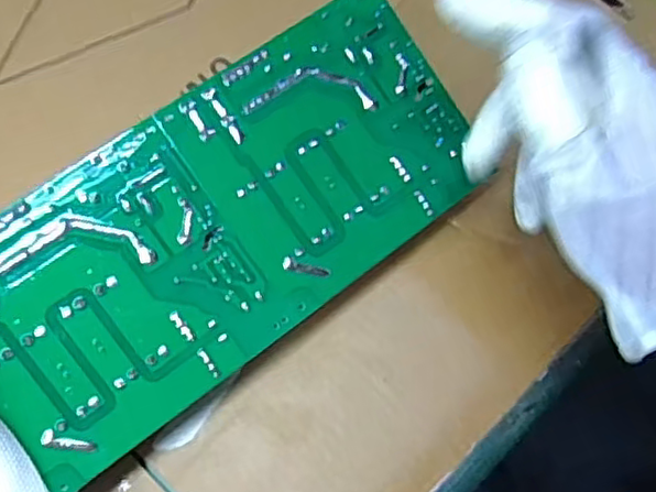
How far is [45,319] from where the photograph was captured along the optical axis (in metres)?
0.287

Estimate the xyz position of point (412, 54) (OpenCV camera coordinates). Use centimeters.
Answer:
(3.9, -9.0, 36.2)

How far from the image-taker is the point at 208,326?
309 millimetres

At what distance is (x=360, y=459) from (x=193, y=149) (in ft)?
0.568

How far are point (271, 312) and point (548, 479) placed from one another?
275mm

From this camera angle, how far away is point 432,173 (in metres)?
0.355

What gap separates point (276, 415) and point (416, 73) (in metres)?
0.183

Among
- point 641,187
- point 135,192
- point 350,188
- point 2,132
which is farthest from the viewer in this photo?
point 2,132

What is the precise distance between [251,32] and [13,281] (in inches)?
8.67

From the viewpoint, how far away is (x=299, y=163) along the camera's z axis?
33.4 centimetres

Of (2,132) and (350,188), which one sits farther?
(2,132)

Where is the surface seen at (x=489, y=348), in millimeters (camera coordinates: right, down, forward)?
(85, 57, 385)

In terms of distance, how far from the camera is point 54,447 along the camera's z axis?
11.02 inches

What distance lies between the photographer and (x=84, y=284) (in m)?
0.294

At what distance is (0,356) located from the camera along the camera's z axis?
0.914 ft

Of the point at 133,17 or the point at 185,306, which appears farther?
the point at 133,17

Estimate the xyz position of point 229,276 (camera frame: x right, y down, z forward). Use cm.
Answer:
(-4.5, 1.5, 31.5)

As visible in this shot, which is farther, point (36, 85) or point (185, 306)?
point (36, 85)

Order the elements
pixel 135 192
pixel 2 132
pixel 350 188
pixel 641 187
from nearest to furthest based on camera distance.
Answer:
pixel 641 187 → pixel 135 192 → pixel 350 188 → pixel 2 132

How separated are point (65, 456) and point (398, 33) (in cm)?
24.9

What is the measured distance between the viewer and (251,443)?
352mm

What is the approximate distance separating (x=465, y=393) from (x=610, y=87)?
0.562 ft

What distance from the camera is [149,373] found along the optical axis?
298 millimetres
